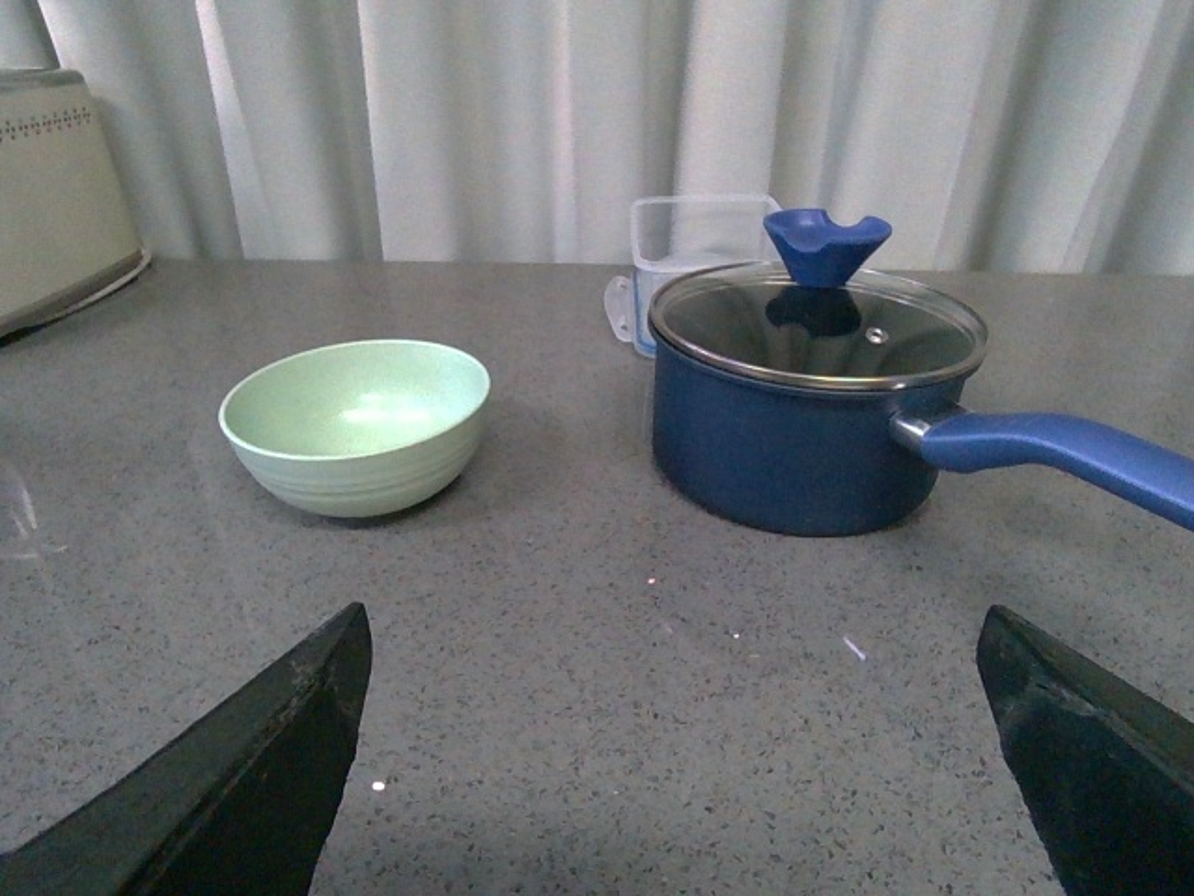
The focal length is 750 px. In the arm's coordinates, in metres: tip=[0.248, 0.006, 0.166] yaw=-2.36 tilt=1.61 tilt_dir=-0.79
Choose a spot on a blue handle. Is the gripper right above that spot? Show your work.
Blue handle: at (823, 252)
Spot straight below the gripper: below the image
Error right in the image: about 0.097 m
Error up in the image: about 0.270 m
Image right, in the arm's axes = (cos(yaw), sin(yaw)) = (cos(-2.36), sin(-2.36)) = (-0.710, -0.704)
Image up, in the arm's axes = (-sin(yaw), cos(yaw)) = (0.704, -0.710)
Move = error right * image right + error up * image up = 0.097 * (-0.710, -0.704) + 0.270 * (0.704, -0.710) = (0.121, -0.260) m
Goal = tip + move = (0.248, 0.006) + (0.121, -0.260) = (0.369, -0.254) m
Distance to move = sqrt(0.121^2 + (-0.260)^2) = 0.287 m
Lined up (within 0.02 m)? 0.287 >= 0.02, so no
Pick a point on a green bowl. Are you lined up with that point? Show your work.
Green bowl: at (355, 428)
Spot straight below the gripper: below the image
Error right in the image: about -0.150 m
Error up in the image: about 0.307 m
Image right, in the arm's axes = (cos(yaw), sin(yaw)) = (cos(-2.36), sin(-2.36)) = (-0.710, -0.704)
Image up, in the arm's axes = (-sin(yaw), cos(yaw)) = (0.704, -0.710)
Move = error right * image right + error up * image up = -0.150 * (-0.710, -0.704) + 0.307 * (0.704, -0.710) = (0.323, -0.112) m
Goal = tip + move = (0.248, 0.006) + (0.323, -0.112) = (0.571, -0.106) m
Distance to move = sqrt(0.323^2 + (-0.112)^2) = 0.342 m
Lined up (within 0.02 m)? 0.342 >= 0.02, so no
